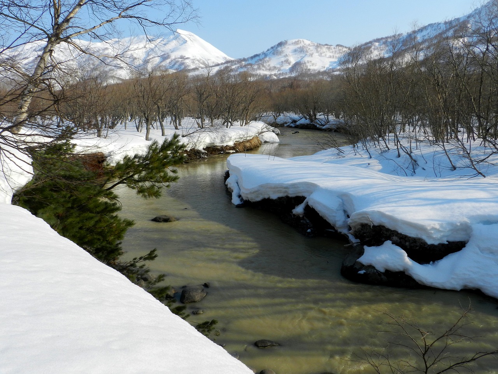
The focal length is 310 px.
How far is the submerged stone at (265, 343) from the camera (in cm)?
421.1
